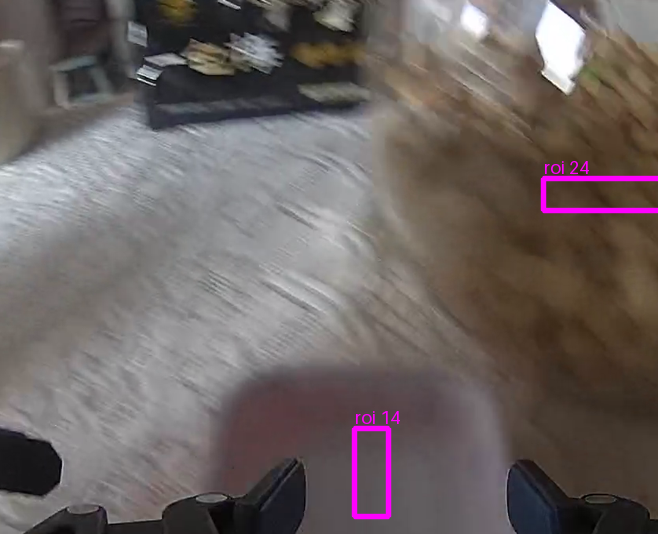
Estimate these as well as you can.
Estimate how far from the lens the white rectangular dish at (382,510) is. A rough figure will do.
0.26 m.
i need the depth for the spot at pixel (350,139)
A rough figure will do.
0.50 m.
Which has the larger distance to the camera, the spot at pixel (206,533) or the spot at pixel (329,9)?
The spot at pixel (329,9).
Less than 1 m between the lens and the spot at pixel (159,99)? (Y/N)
Y.
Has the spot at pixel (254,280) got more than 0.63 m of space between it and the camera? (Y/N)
N.
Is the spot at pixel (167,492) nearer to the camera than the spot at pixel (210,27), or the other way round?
The spot at pixel (167,492).
